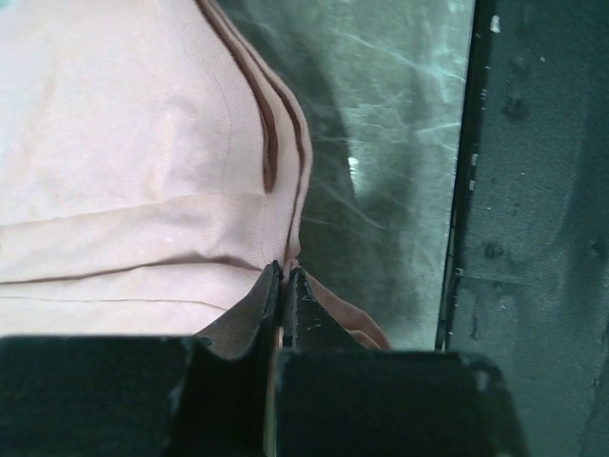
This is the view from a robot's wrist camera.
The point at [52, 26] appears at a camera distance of 8.2 in.
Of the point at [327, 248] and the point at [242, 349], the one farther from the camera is the point at [327, 248].
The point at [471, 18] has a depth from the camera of 5.8 in.
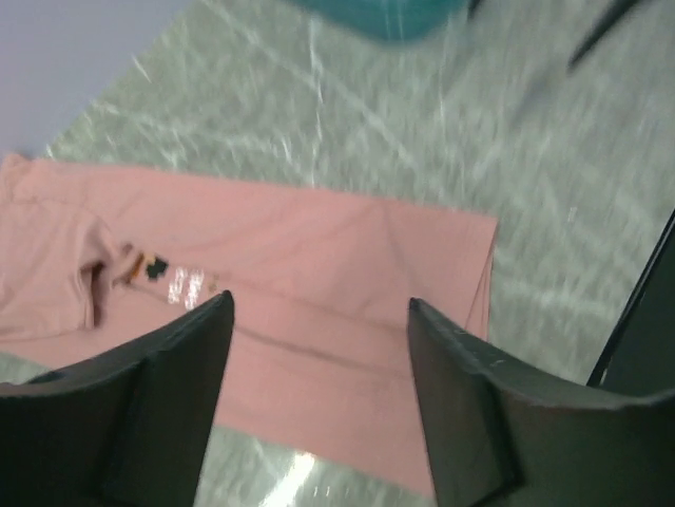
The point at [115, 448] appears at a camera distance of 2.9 in.
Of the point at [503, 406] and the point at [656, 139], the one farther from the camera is the point at [656, 139].
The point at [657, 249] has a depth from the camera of 14.5 in.
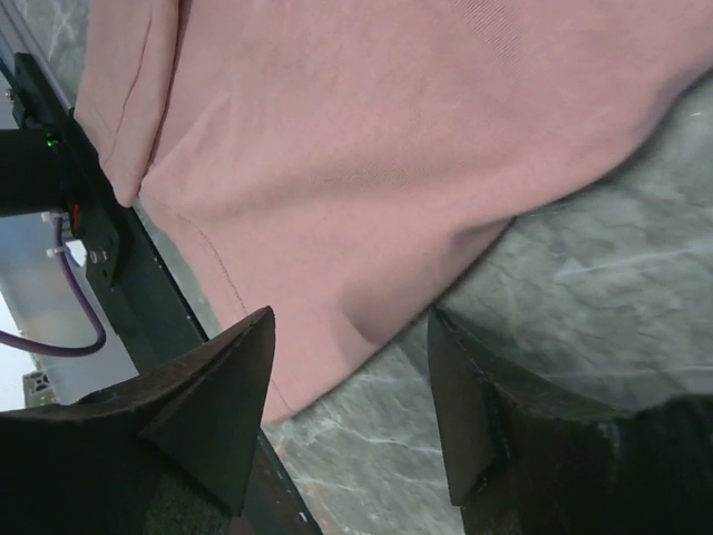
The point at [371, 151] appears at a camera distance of 5.8 in.
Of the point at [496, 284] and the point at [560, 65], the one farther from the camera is the point at [496, 284].
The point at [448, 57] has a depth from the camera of 4.7 in.
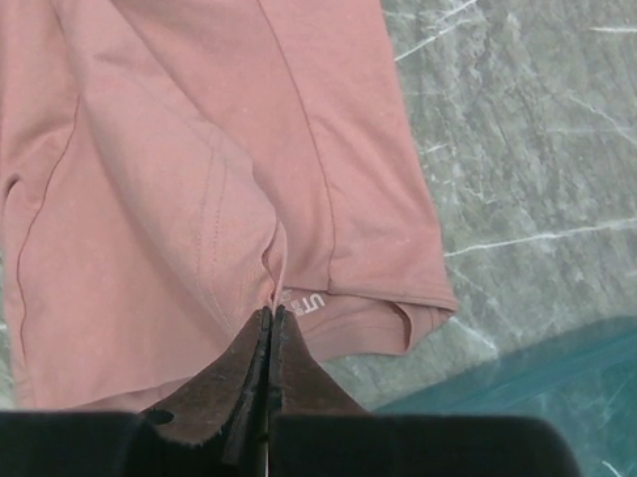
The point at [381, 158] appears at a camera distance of 13.3 in.
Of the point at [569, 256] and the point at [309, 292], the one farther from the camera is the point at [569, 256].
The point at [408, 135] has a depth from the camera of 13.5 in.
